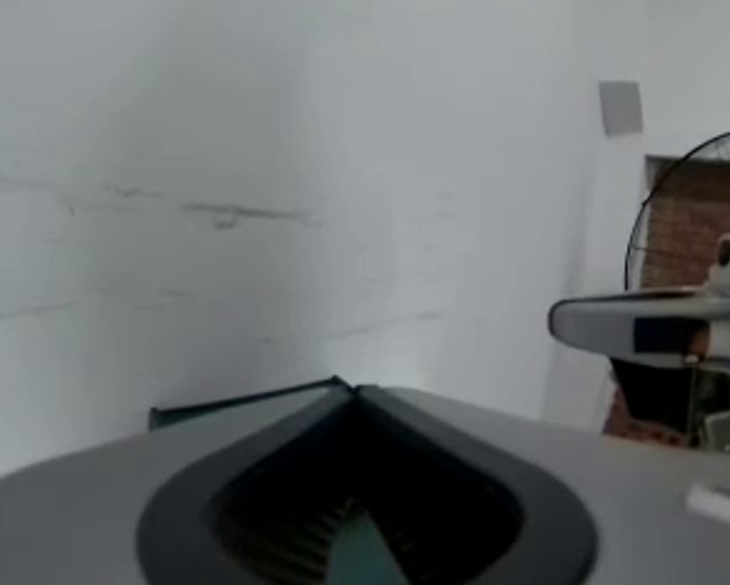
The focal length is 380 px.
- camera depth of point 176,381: 0.37 m.
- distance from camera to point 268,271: 0.41 m.
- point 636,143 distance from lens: 1.16 m.
